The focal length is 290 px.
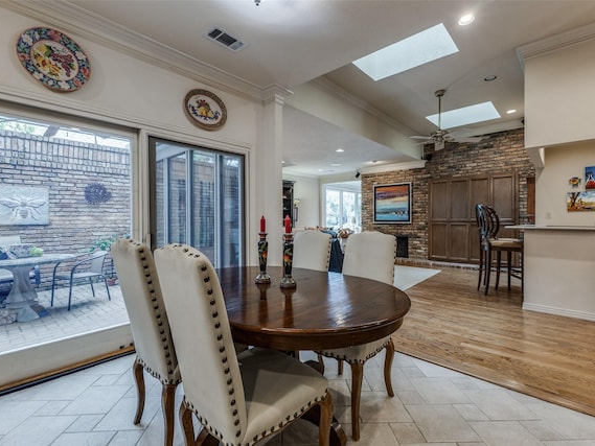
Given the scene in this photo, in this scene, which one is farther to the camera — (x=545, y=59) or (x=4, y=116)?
(x=545, y=59)

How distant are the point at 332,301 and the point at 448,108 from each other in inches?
193

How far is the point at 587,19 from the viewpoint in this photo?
2.71 m

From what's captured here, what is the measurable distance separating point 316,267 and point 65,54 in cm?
248

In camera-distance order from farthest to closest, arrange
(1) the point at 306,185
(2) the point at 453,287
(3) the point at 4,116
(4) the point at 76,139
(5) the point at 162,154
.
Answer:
(1) the point at 306,185 → (2) the point at 453,287 → (5) the point at 162,154 → (4) the point at 76,139 → (3) the point at 4,116

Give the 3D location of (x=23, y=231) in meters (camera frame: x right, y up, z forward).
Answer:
(-1.99, -0.06, 2.04)

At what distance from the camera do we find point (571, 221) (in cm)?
376

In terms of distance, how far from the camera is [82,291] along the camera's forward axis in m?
2.42

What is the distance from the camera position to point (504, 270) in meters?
5.50

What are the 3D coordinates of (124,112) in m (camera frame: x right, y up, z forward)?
(-1.45, 0.93, 2.37)

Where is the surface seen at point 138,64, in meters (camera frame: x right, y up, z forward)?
(-1.39, 1.38, 2.46)

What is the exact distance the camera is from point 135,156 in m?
2.52

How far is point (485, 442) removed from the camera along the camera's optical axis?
143 cm

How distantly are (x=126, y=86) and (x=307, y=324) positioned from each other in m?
2.51

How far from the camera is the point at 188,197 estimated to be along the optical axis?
9.80 feet

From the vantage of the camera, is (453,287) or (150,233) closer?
(150,233)

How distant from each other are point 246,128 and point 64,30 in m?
1.72

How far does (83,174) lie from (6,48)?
903mm

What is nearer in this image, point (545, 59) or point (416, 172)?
point (545, 59)

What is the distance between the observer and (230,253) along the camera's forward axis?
3362mm

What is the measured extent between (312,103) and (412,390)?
11.3 feet

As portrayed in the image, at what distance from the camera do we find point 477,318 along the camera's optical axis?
124 inches

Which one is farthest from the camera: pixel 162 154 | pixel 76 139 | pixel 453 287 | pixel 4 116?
pixel 453 287
